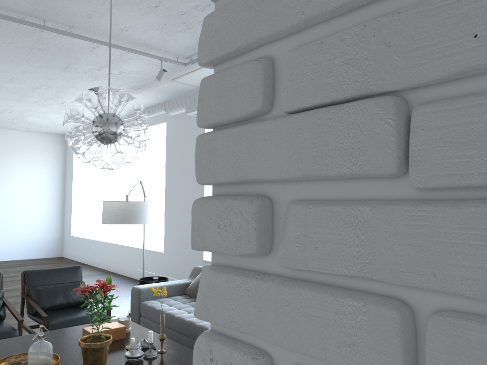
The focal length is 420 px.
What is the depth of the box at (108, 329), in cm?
323.8
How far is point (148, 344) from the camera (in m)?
3.014
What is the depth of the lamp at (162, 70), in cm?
499.0
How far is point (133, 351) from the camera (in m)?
2.777
